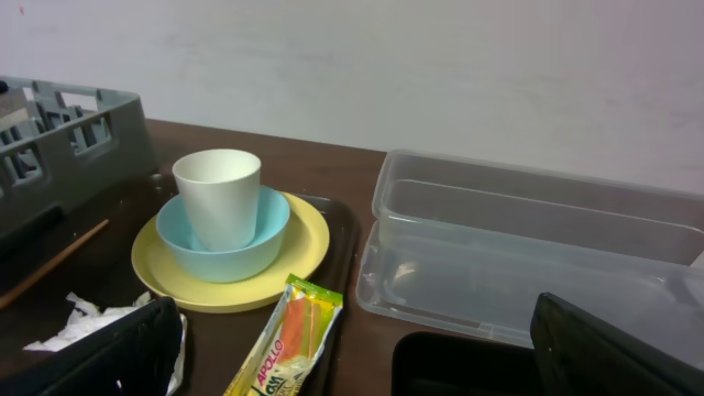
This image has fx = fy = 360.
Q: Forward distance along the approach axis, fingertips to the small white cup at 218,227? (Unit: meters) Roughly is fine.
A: 0.20 m from the fingertips.
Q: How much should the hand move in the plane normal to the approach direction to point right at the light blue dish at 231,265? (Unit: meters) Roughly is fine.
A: Move 0.10 m left and 0.10 m down.
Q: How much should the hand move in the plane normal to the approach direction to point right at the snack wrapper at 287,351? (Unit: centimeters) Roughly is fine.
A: It's 4 cm left and 13 cm down in the gripper's frame.
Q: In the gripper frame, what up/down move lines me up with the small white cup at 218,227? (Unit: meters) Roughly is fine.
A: It's 0.08 m down in the gripper's frame.
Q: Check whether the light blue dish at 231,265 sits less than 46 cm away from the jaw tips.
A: Yes.
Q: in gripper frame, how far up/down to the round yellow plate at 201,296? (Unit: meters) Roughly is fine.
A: The gripper should go 0.13 m down.
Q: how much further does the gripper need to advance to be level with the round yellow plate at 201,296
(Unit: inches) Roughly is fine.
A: The round yellow plate at 201,296: 7 in.
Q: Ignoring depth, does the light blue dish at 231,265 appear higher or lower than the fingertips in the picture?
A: The light blue dish at 231,265 is higher in the picture.
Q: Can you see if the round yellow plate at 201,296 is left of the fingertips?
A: Yes.
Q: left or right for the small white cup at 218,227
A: Easy: left.
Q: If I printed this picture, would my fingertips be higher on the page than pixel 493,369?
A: Yes.
